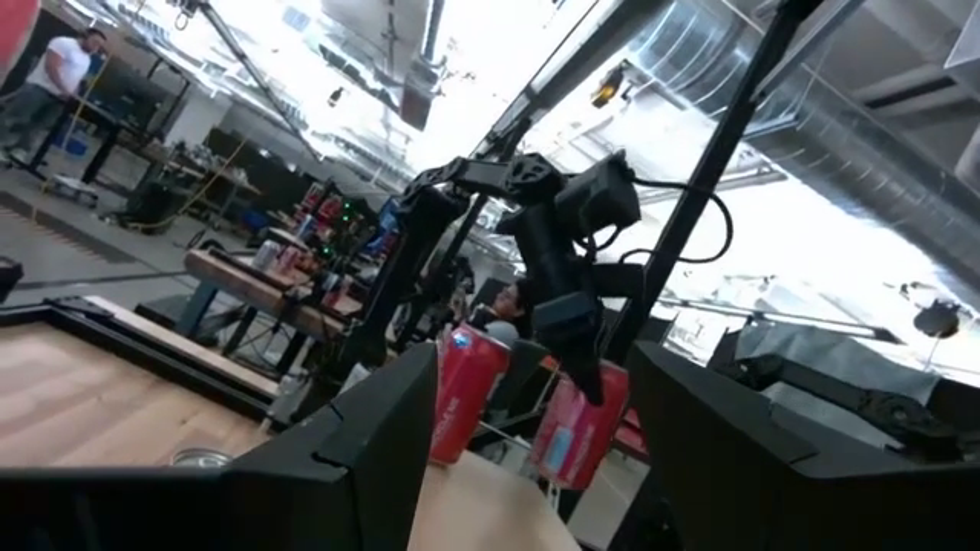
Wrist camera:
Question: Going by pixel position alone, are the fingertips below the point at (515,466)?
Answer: no

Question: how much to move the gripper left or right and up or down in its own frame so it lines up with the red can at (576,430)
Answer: right by 6.7 centimetres, down by 23.7 centimetres

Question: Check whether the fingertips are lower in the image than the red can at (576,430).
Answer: no

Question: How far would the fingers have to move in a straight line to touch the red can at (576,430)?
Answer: 38.2 centimetres

